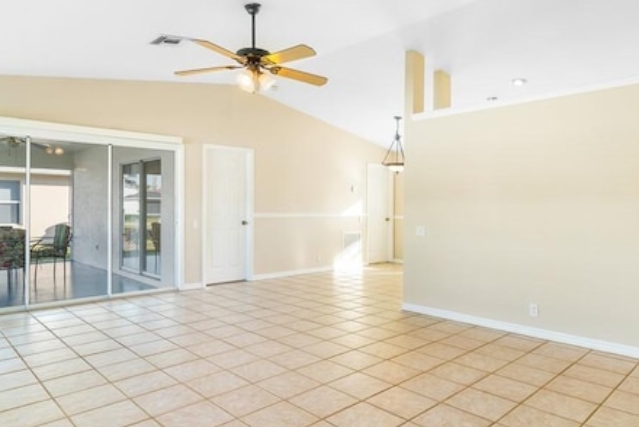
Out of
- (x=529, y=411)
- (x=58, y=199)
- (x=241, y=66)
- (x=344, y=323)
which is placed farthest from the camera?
(x=58, y=199)

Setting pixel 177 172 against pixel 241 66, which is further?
pixel 177 172

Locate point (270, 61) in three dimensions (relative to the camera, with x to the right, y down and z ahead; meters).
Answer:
(-0.42, -1.33, 3.77)

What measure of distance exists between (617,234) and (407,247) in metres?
2.24

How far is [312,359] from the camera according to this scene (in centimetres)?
362

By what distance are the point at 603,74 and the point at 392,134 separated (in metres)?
4.39

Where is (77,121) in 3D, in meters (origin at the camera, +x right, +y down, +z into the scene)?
(-3.11, -1.19, 5.55)

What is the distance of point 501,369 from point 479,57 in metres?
3.56

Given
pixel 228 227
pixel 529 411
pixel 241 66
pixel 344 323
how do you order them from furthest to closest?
pixel 228 227
pixel 344 323
pixel 241 66
pixel 529 411

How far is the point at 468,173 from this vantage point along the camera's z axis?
4.85 m

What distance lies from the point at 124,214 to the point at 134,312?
197cm

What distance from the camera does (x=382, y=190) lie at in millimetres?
10126

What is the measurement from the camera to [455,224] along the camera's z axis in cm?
494

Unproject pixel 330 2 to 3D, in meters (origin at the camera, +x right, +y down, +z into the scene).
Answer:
(0.10, -1.91, 3.90)

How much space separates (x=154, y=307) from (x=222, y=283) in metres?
1.72

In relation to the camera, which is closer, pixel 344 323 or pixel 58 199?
pixel 344 323

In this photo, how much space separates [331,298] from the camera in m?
6.11

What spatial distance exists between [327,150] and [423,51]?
12.4 feet

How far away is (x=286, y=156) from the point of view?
314 inches

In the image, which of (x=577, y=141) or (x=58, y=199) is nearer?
(x=577, y=141)

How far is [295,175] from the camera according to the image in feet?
26.7

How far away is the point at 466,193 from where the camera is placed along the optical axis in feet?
15.9

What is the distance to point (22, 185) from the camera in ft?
17.2
